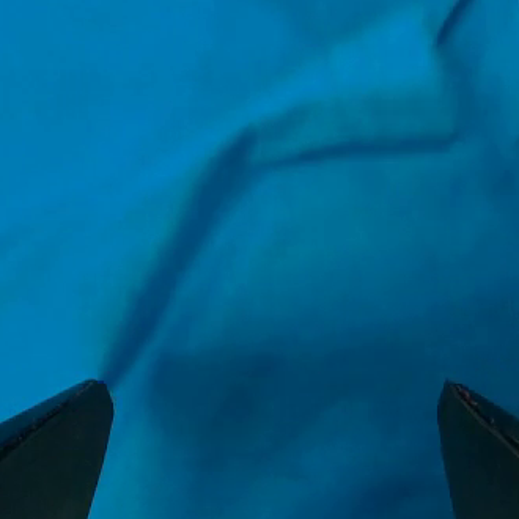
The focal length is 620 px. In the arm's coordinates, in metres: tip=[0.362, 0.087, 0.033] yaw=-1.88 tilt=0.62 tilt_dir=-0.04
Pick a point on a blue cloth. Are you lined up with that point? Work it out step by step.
Blue cloth: at (241, 183)
Where the gripper would land if lowered straight down: (289, 371)
Offset right in the image ≈ -0.012 m
Offset up in the image ≈ 0.050 m
Image right, in the arm's axes = (cos(yaw), sin(yaw)) = (cos(-1.88), sin(-1.88)) = (-0.304, -0.953)
Image up, in the arm's axes = (-sin(yaw), cos(yaw)) = (0.953, -0.304)
Move = offset right · image right + offset up · image up = -0.012 · (-0.304, -0.953) + 0.050 · (0.953, -0.304) = (0.051, -0.004) m
Target = tip + move = (0.362, 0.087) + (0.051, -0.004) = (0.413, 0.083) m
Length of the move = √(0.051² + (-0.004)²) = 0.051 m
Lined up (within 0.02 m)? 0.051 ≥ 0.02, so no
